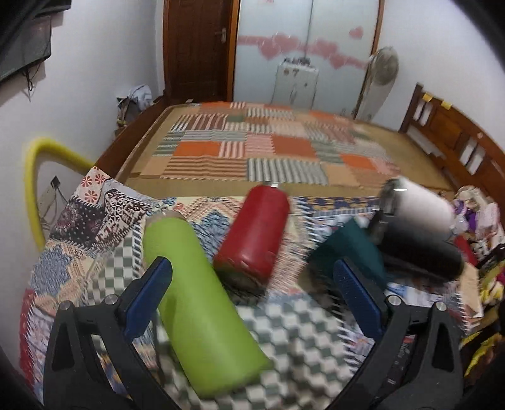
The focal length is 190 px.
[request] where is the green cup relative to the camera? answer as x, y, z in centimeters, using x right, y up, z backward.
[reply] [-3.8, -7.3, -12.0]
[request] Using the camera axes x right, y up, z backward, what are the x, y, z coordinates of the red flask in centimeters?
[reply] [0.3, -3.1, -17.4]
